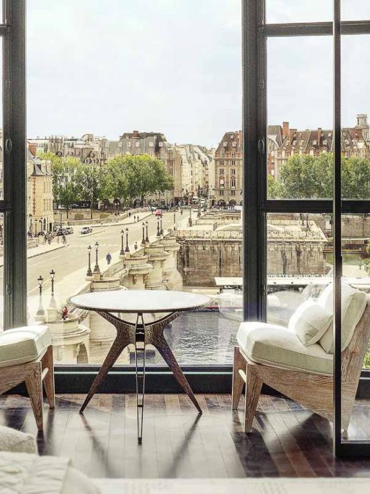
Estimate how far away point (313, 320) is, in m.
3.721
